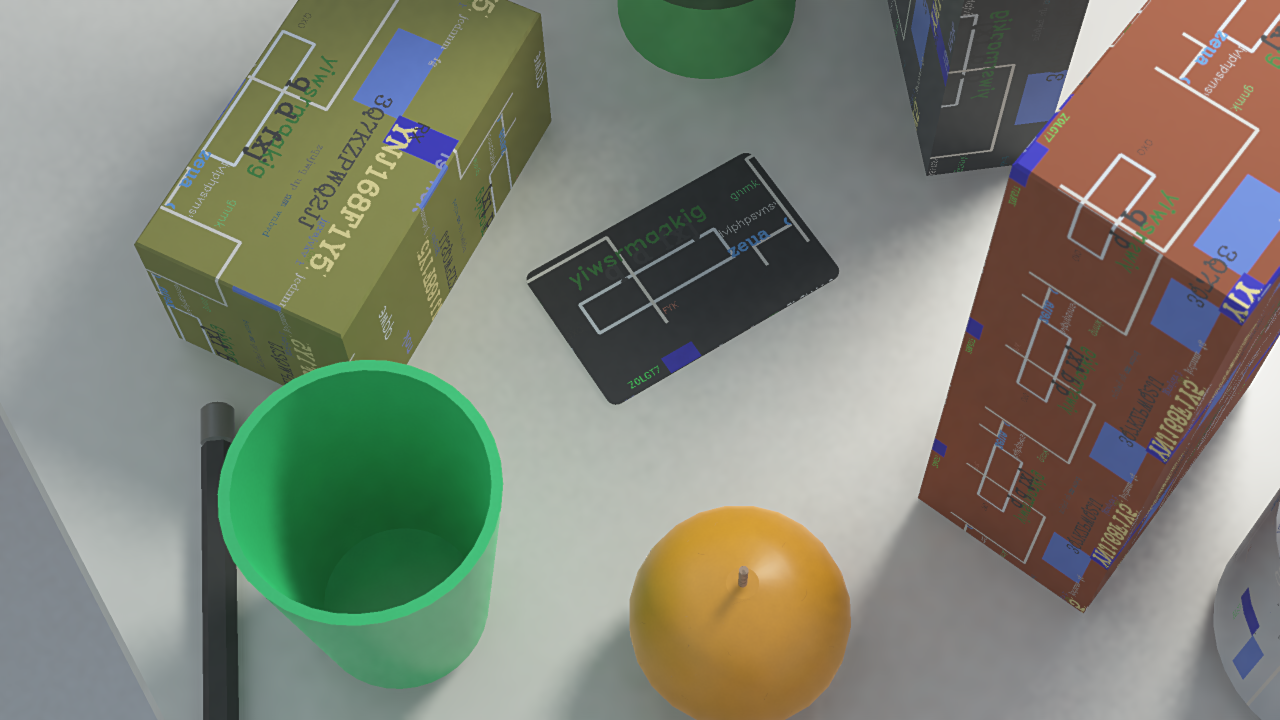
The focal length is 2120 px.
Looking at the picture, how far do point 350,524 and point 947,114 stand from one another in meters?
0.22

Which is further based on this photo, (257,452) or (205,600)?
(205,600)

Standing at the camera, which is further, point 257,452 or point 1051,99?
point 1051,99

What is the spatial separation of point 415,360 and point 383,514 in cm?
5.8

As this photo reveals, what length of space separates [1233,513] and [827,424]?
12.4 centimetres

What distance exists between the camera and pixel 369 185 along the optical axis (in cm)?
61.4

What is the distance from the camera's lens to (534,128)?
681 mm

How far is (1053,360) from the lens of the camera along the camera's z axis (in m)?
0.51

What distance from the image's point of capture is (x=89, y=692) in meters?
1.34

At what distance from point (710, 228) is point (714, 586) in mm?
150

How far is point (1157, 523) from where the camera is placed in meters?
0.63

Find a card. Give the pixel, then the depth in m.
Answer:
(681, 277), 0.670 m

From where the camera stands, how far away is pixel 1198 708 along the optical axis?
0.61 m

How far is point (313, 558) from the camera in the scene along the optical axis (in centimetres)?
61.0

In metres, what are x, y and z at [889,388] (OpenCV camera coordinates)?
(0.077, 0.009, 0.653)

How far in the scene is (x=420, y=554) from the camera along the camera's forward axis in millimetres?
628

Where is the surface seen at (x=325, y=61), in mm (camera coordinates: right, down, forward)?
(-94, -89, 632)

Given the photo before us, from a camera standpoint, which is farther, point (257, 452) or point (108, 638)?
point (108, 638)

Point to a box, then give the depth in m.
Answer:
(1119, 296), 0.471 m
